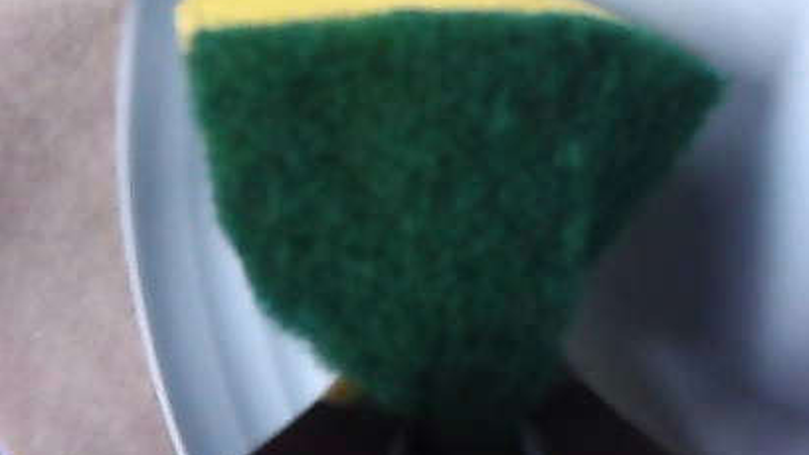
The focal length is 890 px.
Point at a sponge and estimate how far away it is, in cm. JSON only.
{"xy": [434, 139], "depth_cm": 8.4}
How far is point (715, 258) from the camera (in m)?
0.133
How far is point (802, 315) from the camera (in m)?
0.126
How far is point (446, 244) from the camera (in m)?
0.088
